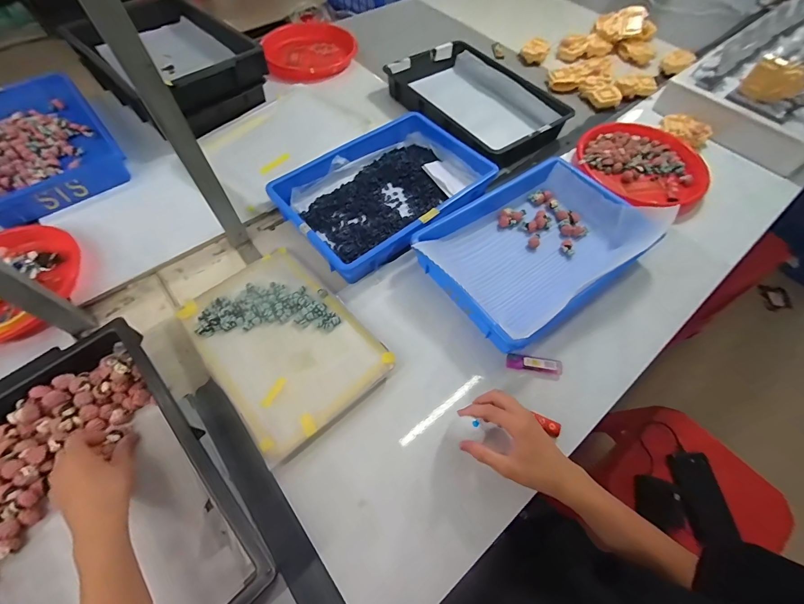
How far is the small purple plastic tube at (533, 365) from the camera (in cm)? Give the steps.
Endpoints: (506, 360), (562, 368)
Real size ~ 8.3 cm
Size in pixels = sqrt((562 - 506)**2 + (368 - 360)**2) = 57 px
Focal length ~ 340 px
Distance from the camera = focal length * real size / size in pixels = 340 * 8.3 / 57 = 49.5 cm
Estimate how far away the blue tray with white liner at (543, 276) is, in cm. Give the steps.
Endpoints: (494, 345), (673, 208)
Real size ~ 38.0 cm
Size in pixels = sqrt((673 - 494)**2 + (345 - 208)**2) = 225 px
Distance from the camera = focal length * real size / size in pixels = 340 * 38.0 / 225 = 57.4 cm
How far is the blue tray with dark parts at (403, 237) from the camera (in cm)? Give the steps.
Endpoints: (308, 241), (466, 145)
Real size ~ 34.6 cm
Size in pixels = sqrt((466 - 308)**2 + (241 - 145)**2) = 185 px
Distance from the camera = focal length * real size / size in pixels = 340 * 34.6 / 185 = 63.6 cm
